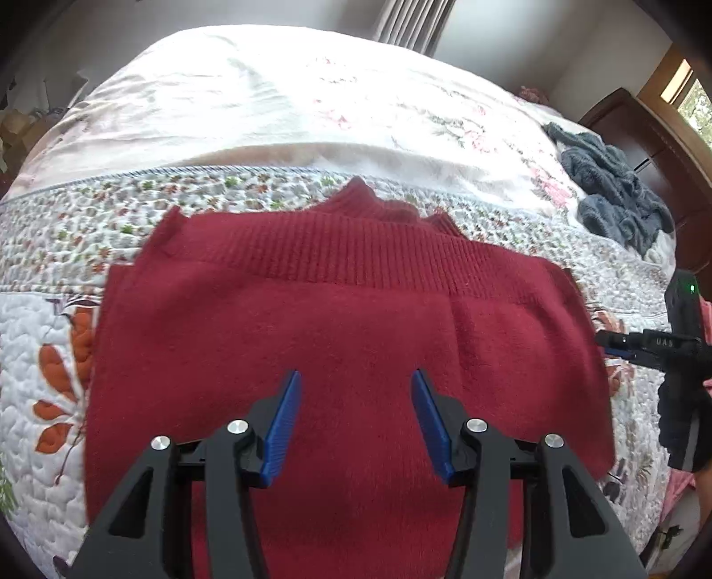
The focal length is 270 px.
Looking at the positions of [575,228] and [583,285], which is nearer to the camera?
[583,285]

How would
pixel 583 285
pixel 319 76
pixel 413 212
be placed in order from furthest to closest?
1. pixel 319 76
2. pixel 583 285
3. pixel 413 212

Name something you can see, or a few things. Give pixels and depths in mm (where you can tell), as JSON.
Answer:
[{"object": "white flowered sheet", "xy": [267, 98], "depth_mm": 329}, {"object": "dark red knitted sweater", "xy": [338, 321], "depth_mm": 181}, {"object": "flowered quilt", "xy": [40, 321]}]

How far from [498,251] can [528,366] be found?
0.122 metres

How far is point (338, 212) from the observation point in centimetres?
22.9

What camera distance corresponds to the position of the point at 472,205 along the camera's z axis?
1.036 ft

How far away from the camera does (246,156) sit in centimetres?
25.0

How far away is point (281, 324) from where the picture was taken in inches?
6.81

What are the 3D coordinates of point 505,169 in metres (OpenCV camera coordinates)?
(0.266, -0.233, 0.389)

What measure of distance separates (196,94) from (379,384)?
52.6cm

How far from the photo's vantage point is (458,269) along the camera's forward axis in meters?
0.230

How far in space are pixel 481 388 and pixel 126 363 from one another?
0.816 feet

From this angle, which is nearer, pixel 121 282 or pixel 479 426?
pixel 479 426

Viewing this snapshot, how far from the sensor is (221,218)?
0.652 feet

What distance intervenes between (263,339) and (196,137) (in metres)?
0.307

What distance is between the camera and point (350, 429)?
0.151m

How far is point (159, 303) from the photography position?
5.95 inches

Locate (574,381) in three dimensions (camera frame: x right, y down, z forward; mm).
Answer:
(235, 86, 213)
